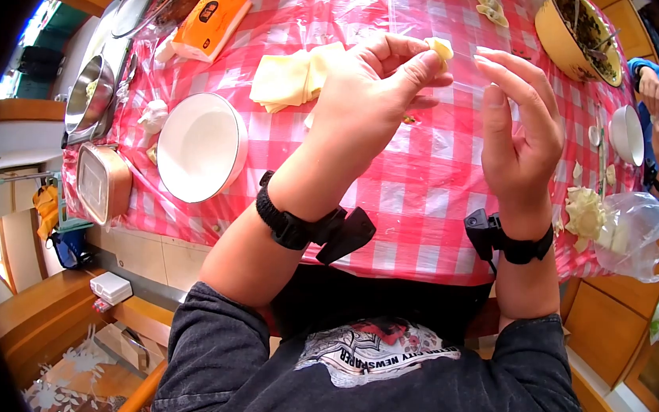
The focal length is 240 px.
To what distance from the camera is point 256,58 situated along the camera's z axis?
286 mm

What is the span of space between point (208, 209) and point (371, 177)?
0.760 ft

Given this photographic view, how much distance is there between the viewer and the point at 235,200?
12.49 inches

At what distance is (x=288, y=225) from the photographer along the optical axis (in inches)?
8.02

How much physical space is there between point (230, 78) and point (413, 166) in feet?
0.912

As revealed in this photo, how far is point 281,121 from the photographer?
0.977ft

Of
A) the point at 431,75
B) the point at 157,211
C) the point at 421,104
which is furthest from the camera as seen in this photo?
the point at 157,211

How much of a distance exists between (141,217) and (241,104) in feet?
0.881

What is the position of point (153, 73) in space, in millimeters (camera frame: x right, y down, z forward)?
(-314, -234, 295)

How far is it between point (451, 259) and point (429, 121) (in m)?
0.186

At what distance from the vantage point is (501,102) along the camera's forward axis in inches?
5.02

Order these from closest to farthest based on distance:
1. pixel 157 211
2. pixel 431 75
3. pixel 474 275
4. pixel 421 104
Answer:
pixel 431 75 → pixel 421 104 → pixel 474 275 → pixel 157 211

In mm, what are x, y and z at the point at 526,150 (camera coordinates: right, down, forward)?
(146, -44, 134)

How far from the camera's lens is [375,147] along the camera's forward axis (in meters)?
0.169

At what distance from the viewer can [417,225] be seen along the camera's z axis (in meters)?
0.293

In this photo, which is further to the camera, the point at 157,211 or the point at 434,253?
the point at 157,211

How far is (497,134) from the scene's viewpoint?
138 mm

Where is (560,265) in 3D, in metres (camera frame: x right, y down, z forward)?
(0.393, 0.099, 0.264)

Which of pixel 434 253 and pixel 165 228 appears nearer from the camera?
pixel 434 253

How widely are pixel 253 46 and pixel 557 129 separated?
36.8cm

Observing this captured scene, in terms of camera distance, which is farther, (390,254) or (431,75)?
(390,254)

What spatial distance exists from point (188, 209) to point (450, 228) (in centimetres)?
37.8

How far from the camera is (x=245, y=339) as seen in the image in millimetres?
227
